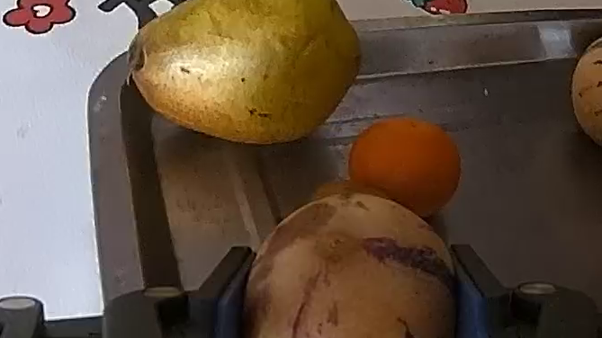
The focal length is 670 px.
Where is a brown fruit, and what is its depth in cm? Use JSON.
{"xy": [350, 283], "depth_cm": 11.9}
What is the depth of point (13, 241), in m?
0.181
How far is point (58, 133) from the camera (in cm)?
21.5
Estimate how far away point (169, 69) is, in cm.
19.0
